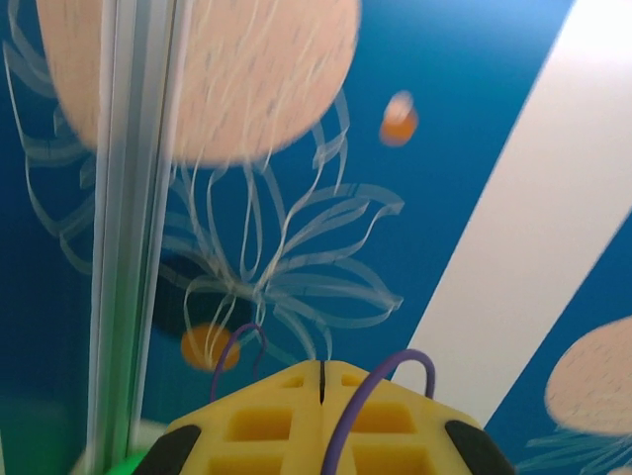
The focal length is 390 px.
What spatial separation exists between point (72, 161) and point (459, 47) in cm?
26.8

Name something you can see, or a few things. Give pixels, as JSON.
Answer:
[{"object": "looping purple cable", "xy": [396, 359]}]

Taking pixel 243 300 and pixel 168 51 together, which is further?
pixel 243 300

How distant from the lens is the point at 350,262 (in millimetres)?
347

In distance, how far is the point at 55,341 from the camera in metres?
0.278

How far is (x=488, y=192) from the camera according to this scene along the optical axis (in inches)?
12.37

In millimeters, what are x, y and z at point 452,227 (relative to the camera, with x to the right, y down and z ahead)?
(116, -9, 328)

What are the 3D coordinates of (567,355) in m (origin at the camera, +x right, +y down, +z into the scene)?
(0.249, 0.117, 0.381)

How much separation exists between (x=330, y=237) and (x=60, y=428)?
282 millimetres

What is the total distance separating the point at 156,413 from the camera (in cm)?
43.8

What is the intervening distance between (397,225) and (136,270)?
0.746ft

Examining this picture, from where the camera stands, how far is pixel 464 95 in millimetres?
284

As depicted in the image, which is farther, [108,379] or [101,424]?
[101,424]

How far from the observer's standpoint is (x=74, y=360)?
317 millimetres

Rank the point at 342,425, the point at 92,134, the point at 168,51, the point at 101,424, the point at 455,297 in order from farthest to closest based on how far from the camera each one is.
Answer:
1. the point at 101,424
2. the point at 455,297
3. the point at 168,51
4. the point at 92,134
5. the point at 342,425

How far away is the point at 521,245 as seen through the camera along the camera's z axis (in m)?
0.333

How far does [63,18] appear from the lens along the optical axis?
0.196m

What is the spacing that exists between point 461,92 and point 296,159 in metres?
0.133
